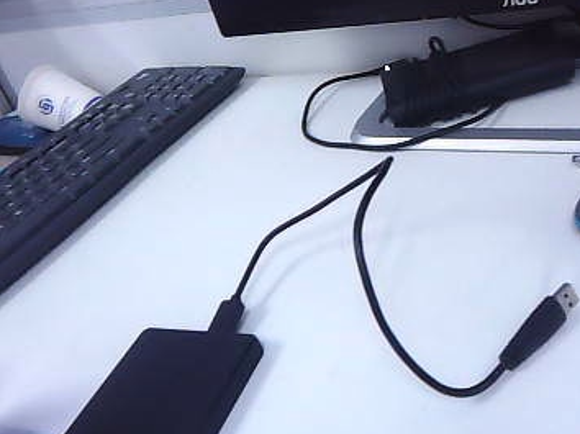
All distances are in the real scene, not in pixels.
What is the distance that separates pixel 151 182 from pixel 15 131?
1.227 feet

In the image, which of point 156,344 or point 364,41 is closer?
point 156,344

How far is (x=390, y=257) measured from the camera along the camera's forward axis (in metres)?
0.46

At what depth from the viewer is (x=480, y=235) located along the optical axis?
0.45 meters

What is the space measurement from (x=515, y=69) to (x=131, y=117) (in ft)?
1.21

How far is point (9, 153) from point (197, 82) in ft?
1.03

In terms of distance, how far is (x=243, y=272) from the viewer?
499mm

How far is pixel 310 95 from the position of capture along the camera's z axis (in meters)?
0.71

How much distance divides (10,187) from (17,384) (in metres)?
0.25

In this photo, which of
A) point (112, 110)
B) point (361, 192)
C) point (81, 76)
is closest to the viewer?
point (361, 192)

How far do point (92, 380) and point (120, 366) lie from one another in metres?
0.03

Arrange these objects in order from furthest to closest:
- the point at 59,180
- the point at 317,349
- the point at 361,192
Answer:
1. the point at 59,180
2. the point at 361,192
3. the point at 317,349

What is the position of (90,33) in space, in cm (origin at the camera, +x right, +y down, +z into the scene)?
(-22.9, -21.2, 88.4)

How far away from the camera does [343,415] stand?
369 mm

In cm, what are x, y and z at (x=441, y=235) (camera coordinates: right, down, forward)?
(9.6, 1.1, 46.5)

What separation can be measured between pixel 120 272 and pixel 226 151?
166 mm

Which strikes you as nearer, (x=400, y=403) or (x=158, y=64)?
(x=400, y=403)

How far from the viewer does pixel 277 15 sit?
2.048 ft

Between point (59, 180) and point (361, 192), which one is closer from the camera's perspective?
point (361, 192)

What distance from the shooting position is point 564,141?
0.50m

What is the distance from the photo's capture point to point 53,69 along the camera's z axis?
2.999 feet

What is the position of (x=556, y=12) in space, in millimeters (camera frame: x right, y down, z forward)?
(217, -167, 593)

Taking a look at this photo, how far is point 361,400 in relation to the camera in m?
0.37
